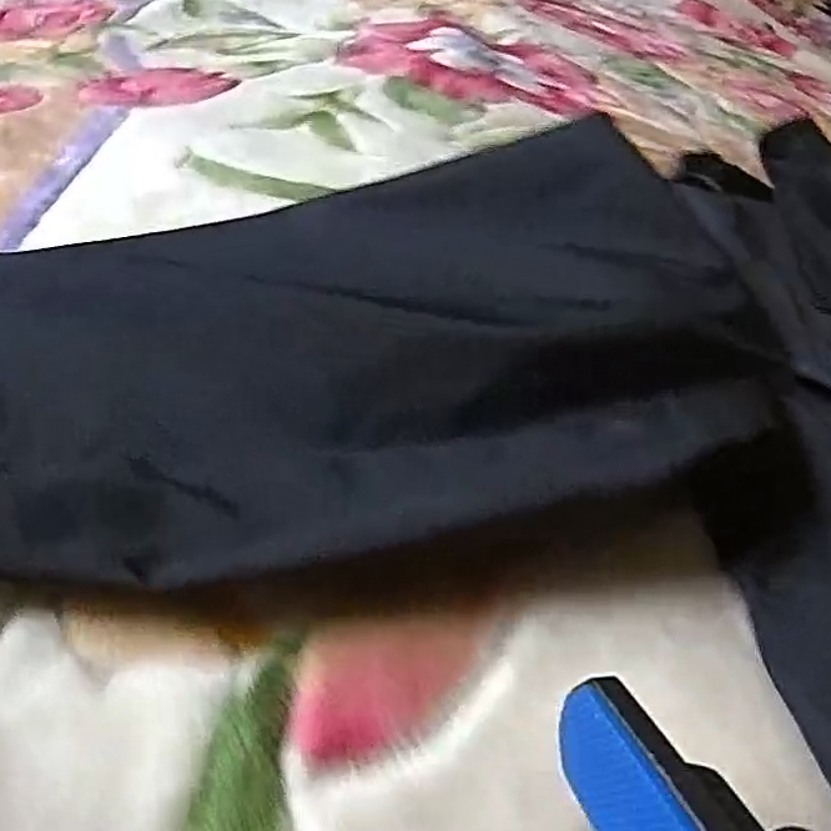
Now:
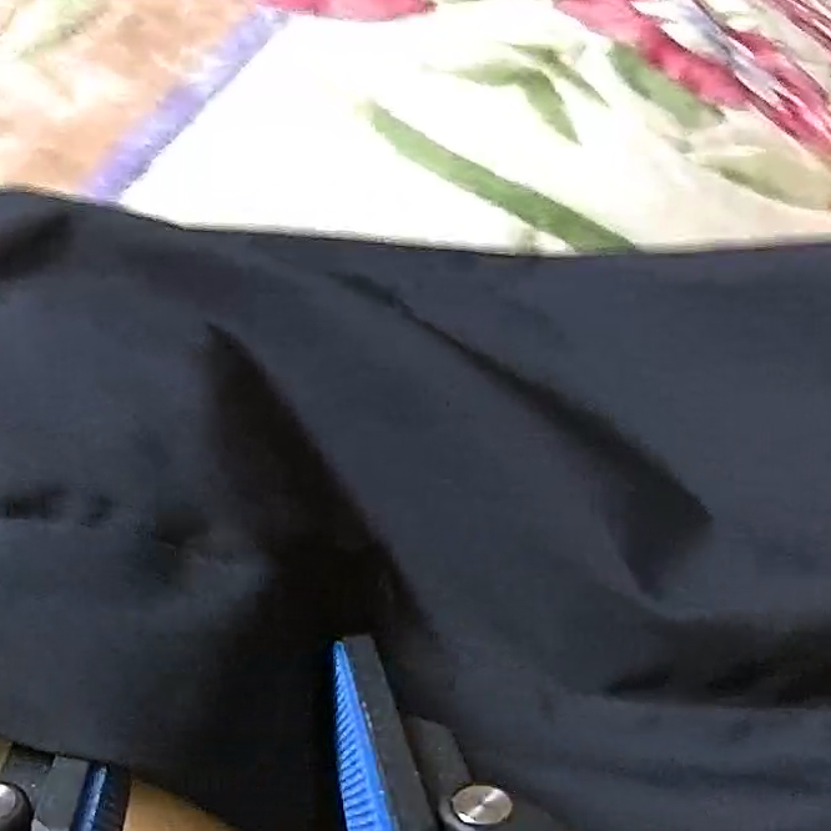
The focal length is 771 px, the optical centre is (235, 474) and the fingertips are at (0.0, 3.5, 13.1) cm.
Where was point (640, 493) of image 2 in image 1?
[384, 328]
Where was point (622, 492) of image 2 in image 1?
[369, 331]
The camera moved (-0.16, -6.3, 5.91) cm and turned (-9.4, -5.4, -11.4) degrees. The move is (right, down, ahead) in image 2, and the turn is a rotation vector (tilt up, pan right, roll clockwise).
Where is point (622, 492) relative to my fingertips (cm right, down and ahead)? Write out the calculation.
In image 1: (369, 331)
Lens distortion: large, but it has little effect on this depth
Corrected for the turn = (369, 331) rotated by (9.4, 5.4, 11.4) degrees = (493, 230)
Shift in y = 230 − 492 = -262 px
Pixels from centre = 230 − 474 = -244 px
Depth = (focal length × move down − pixels from centre × move ahead) / shift = (771 × (-6.3) − (-244) × 5.91) / (-262) = (-4857.3 − (-1442.04)) / (-262) = -3415.26 / (-262) = 13.0 cm
Right of the camera ≈ 7.1 cm
Down from the camera ≈ 0.3 cm
From the fingertips = (right, down, depth) − fingertips = (7.1, 0.3, 13.0) − (0.0, 3.5, 13.1) = (7.1, -3.2, -0.1) cm
Between the fingers? no
